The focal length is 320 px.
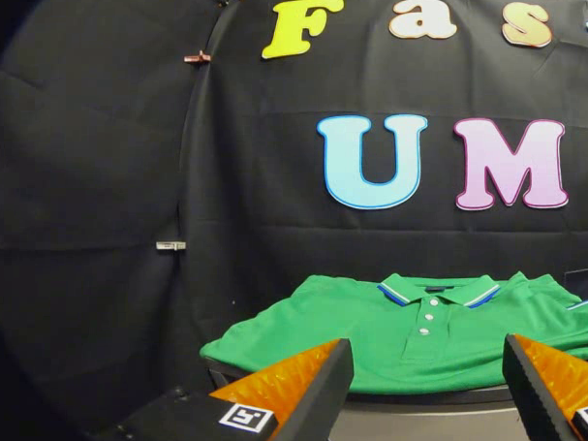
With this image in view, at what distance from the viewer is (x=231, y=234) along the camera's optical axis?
1053mm

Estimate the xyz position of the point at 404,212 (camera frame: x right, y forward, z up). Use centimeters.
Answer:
(32.1, 88.7, 2.6)

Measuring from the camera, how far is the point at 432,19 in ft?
2.62

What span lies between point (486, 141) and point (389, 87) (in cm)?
35.7

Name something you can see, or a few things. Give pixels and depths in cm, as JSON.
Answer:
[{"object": "green polo shirt", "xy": [432, 331], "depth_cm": 26.2}]

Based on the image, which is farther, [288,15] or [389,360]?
[288,15]

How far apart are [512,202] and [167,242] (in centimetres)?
109.1

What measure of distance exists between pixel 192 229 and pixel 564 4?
1673 millimetres

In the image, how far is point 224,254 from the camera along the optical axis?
1.06 meters

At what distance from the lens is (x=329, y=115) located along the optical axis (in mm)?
919

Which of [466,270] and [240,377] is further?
[466,270]

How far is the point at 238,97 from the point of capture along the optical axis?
1.00 m

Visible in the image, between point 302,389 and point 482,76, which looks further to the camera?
point 482,76

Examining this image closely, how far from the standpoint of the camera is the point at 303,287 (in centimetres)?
46.6

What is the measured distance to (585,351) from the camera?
0.14m

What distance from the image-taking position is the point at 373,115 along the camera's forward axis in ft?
2.90

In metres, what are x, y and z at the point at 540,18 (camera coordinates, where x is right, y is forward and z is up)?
(0.770, 0.657, 0.867)

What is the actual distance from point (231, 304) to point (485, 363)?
976mm
